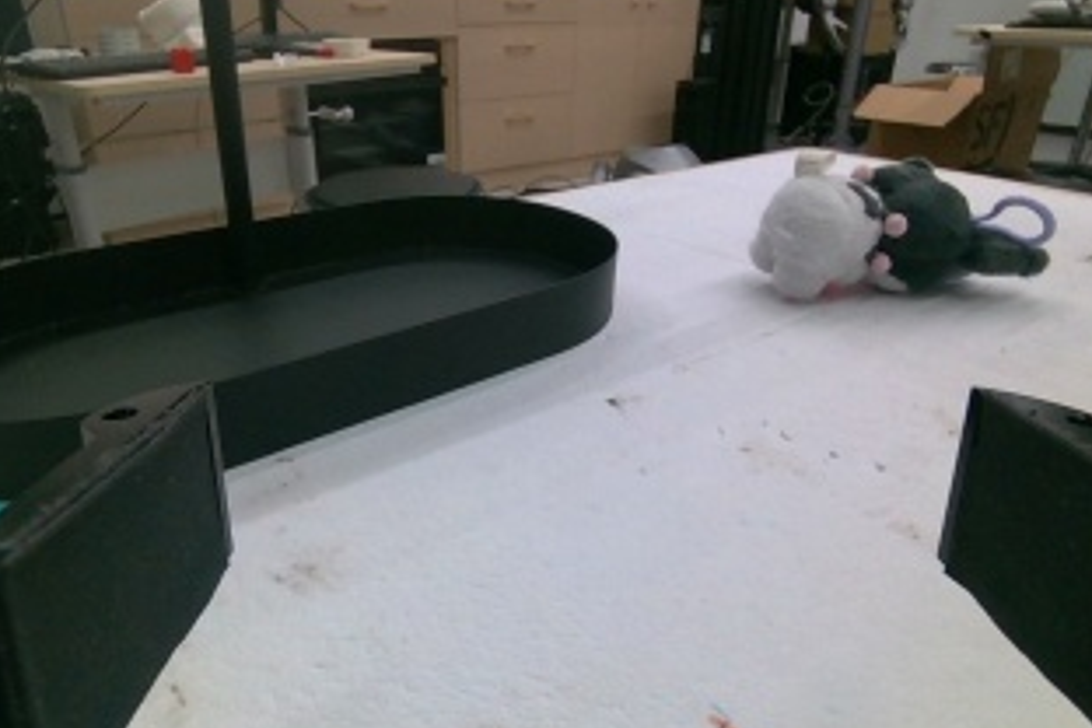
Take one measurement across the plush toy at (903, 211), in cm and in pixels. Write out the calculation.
True size ≈ 6.0 cm
Endpoints: (903, 162), (903, 288)
Size in pixels = 288 - 162 = 126 px
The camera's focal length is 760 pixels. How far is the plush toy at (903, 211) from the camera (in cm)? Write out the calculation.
Distance from the camera = focal length · true size / size in pixels = 760 · 6.0 / 126 = 36.2 cm
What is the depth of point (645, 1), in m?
3.234
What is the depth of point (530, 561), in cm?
19.8
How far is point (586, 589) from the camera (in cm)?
18.8
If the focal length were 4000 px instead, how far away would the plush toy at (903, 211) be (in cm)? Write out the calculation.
Distance from the camera = focal length · true size / size in pixels = 4000 · 6.0 / 126 = 190.5 cm
